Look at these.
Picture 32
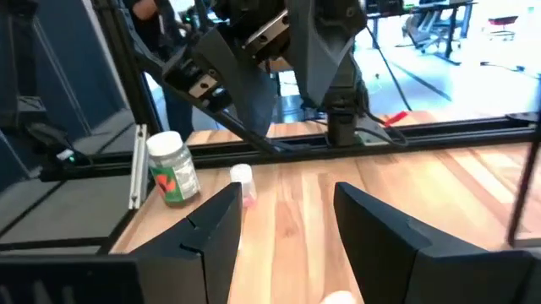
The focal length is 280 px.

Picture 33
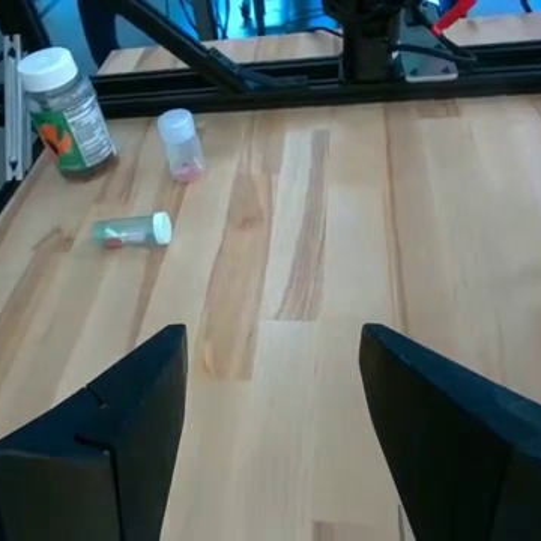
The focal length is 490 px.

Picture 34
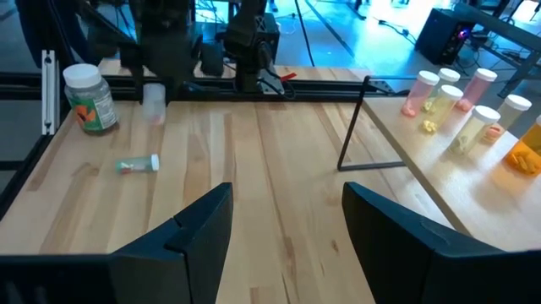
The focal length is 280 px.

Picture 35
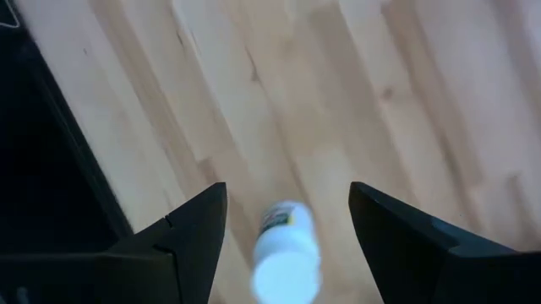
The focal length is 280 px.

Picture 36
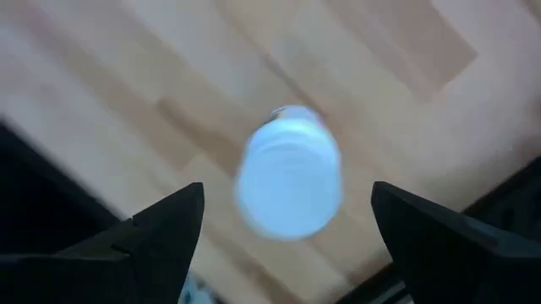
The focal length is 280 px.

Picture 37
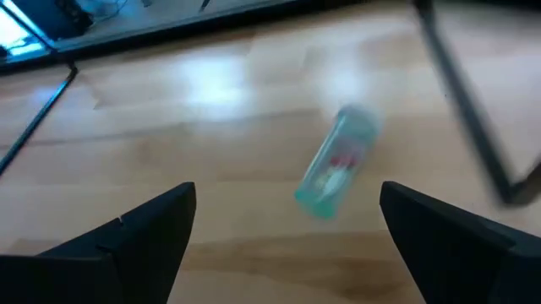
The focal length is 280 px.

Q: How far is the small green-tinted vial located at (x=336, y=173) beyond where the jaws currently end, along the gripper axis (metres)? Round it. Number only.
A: 0.04
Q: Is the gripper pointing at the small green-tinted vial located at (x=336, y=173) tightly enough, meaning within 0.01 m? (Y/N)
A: N.
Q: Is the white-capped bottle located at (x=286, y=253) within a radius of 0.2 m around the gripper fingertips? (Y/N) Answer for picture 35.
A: Y.
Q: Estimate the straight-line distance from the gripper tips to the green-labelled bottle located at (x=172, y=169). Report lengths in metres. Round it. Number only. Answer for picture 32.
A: 0.34
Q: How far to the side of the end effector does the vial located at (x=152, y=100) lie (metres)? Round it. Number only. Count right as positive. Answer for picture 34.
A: -0.19
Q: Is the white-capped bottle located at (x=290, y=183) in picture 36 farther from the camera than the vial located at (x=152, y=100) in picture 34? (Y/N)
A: N.
